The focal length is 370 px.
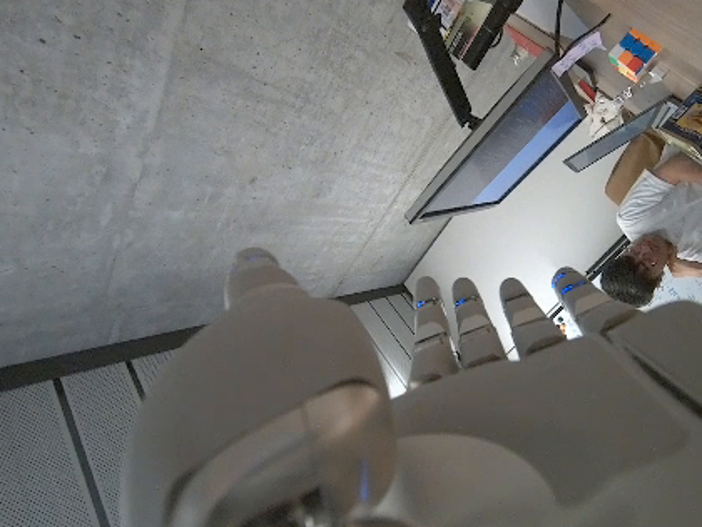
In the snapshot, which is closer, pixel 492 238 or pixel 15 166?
pixel 15 166

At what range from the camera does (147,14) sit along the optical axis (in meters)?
0.872

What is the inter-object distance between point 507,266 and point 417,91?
1269 millimetres

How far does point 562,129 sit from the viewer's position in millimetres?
988

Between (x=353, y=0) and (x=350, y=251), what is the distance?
45.31 inches

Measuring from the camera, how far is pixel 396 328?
238.8 cm

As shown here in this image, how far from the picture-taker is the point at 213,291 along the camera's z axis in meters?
1.632

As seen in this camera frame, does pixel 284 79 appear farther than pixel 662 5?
Yes

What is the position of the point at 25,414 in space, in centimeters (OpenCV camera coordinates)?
(-93.0, 40.5, 122.1)

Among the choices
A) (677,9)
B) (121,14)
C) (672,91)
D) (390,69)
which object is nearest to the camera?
(677,9)

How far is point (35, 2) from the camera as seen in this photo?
77.4cm

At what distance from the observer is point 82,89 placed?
0.905 m

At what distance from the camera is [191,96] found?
40.73 inches

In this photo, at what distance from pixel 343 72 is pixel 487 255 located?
1555 mm

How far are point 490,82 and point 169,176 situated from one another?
4.756 ft

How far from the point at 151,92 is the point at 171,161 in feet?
0.621

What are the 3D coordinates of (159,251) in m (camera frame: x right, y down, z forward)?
(-0.616, -0.034, 1.328)

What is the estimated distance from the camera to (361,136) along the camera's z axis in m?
1.484

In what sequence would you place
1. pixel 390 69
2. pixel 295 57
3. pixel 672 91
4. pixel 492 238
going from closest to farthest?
pixel 672 91
pixel 295 57
pixel 390 69
pixel 492 238

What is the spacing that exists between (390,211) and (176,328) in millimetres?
1125

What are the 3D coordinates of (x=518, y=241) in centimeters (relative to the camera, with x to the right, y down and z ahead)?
(107.4, -12.6, 222.5)

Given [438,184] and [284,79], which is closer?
[438,184]

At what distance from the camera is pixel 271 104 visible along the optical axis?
1.175 metres
